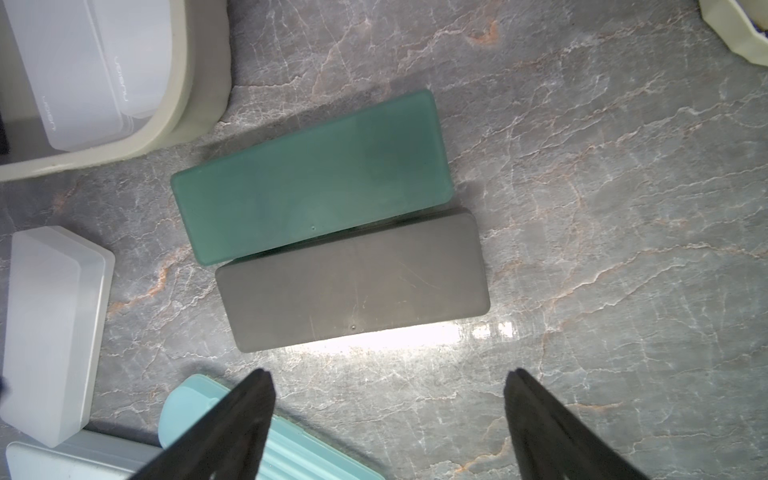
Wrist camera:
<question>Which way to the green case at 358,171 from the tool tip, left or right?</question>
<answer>left</answer>
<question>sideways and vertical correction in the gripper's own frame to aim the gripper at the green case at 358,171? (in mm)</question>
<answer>left by 18 and up by 45</answer>
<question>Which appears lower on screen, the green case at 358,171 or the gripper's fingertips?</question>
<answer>the gripper's fingertips</answer>
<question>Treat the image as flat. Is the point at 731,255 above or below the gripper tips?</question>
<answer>above</answer>
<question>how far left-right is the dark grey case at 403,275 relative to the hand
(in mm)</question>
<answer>right by 12</answer>
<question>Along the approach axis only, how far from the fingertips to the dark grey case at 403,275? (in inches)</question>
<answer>3.5</answer>
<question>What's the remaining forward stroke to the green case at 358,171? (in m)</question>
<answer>0.109</answer>
